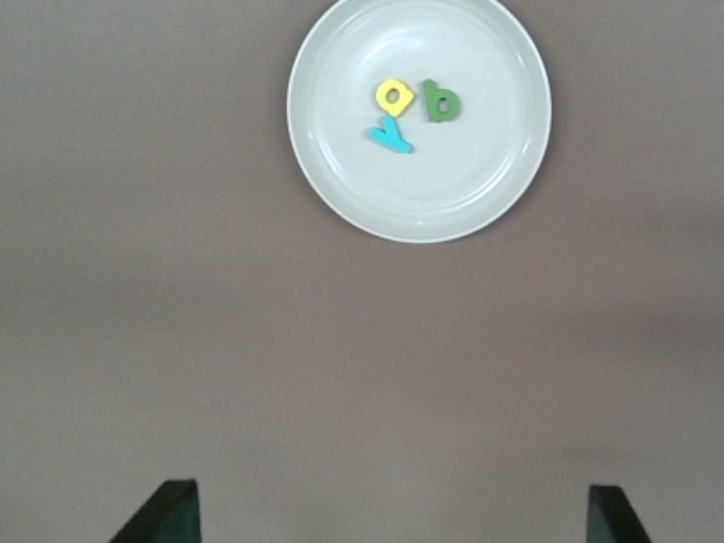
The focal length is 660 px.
[INFO] forward distance from the jaw tips along the gripper's pointing direction to the plate seen at [414, 175]: 14.9 inches.
[INFO] fingers-to-plate seen at [414, 175] vertical offset, gripper frame: Up 3.3 inches.
